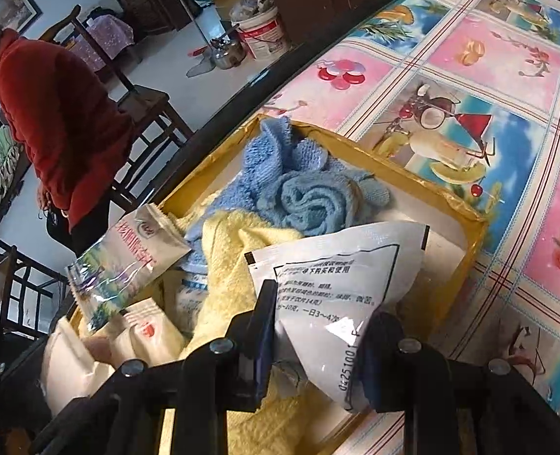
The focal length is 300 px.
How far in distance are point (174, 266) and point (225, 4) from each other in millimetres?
2220

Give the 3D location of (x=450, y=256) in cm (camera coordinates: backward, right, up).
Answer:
(-15.2, 9.6, -1.8)

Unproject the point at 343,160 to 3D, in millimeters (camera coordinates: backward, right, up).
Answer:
(-178, 38, 41)

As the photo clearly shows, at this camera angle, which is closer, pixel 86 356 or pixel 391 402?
pixel 391 402

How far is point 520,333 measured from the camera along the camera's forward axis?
0.391ft

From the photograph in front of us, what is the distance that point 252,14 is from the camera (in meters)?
1.420

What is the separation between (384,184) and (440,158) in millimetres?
61

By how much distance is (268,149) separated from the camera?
0.172 metres

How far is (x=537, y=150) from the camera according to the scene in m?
0.155

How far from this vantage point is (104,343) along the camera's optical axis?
0.494 ft

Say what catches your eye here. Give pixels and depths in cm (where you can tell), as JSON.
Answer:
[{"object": "wooden chair", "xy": [142, 109], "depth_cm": 97.5}, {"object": "white printed sachet", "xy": [343, 271]}, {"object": "blue cloth", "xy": [313, 202], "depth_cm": 13.4}, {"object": "red coat", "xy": [53, 114]}, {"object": "yellow towel", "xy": [230, 271], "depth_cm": 13.1}]

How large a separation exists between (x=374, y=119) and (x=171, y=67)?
2.610 metres

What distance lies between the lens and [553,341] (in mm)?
107

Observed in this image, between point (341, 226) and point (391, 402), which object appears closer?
point (391, 402)

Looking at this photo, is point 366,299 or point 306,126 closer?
point 366,299

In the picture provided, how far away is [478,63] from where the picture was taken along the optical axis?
0.207m

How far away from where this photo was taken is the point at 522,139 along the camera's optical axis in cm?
16.4

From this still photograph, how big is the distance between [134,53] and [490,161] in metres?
3.690
